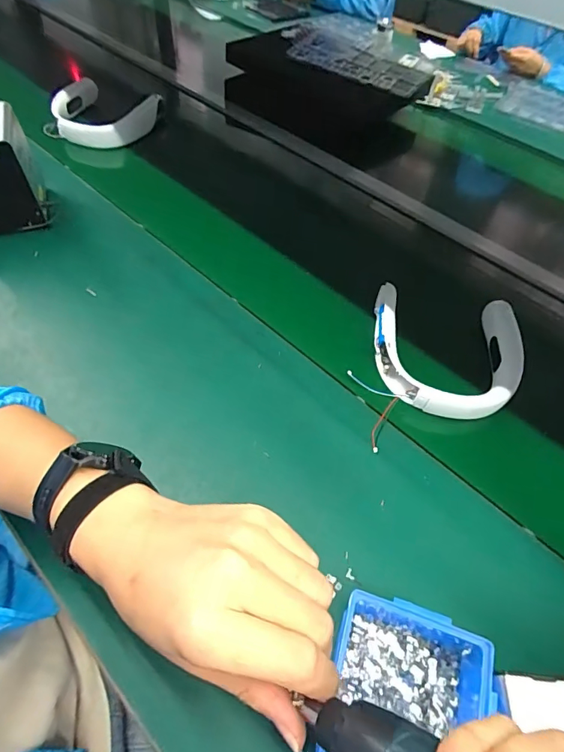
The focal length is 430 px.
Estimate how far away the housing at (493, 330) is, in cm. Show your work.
Edges: (374, 351), (524, 351)
Real span ~ 20.6 cm
Apparent span = 524 - 374 = 150 px
Depth = focal length * real span / apparent span = 430 * 20.6 / 150 = 59.1 cm
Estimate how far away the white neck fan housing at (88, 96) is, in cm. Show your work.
Edges: (50, 102), (154, 127)
Real span ~ 22.5 cm
Apparent span = sqrt((154 - 50)**2 + (127 - 102)**2) = 107 px
Depth = focal length * real span / apparent span = 430 * 22.5 / 107 = 90.4 cm
